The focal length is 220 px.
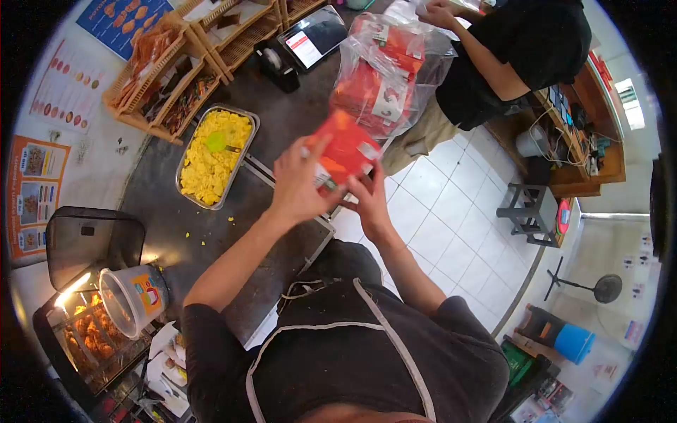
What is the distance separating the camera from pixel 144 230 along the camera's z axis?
1.890ft

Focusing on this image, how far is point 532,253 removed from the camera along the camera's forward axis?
5.020ft

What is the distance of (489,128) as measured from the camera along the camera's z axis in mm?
1441

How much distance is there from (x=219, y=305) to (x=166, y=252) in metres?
0.528

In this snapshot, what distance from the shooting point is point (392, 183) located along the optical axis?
4.796 ft

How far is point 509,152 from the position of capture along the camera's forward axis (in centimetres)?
148.8

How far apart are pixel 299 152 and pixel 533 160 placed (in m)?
2.244

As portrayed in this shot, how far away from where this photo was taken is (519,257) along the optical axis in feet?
5.064

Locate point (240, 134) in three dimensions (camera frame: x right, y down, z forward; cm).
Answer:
(-28.2, -21.4, 55.7)

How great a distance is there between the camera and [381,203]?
1.166 ft

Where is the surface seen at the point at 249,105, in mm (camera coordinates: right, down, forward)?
(-301, -352, 635)

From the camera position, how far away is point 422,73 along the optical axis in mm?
441

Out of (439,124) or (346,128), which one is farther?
(439,124)

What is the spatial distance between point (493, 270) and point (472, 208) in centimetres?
66.0

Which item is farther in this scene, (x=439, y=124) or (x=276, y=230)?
(x=439, y=124)

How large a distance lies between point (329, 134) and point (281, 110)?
37.8cm

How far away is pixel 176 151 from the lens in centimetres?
57.4

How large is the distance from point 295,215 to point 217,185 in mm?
370

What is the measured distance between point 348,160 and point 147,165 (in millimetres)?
771

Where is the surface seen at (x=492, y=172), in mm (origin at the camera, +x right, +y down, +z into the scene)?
(1343, -314, 1516)
